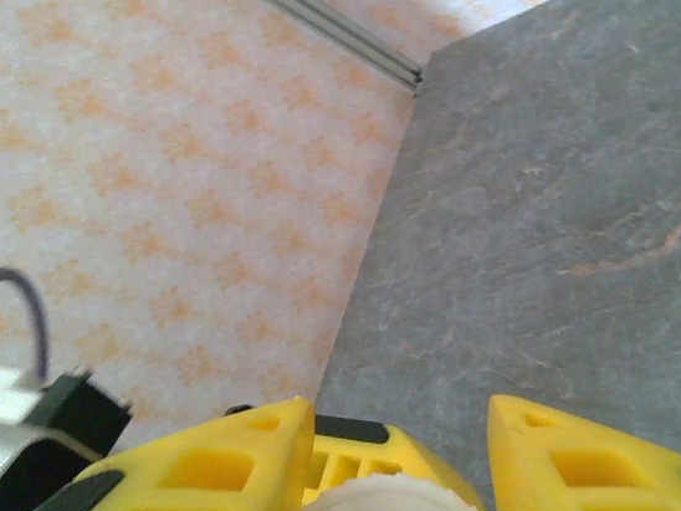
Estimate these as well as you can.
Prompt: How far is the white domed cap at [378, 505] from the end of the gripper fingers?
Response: 0.021 meters

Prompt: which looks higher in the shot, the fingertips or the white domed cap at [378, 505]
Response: the fingertips

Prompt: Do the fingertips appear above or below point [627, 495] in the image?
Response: above

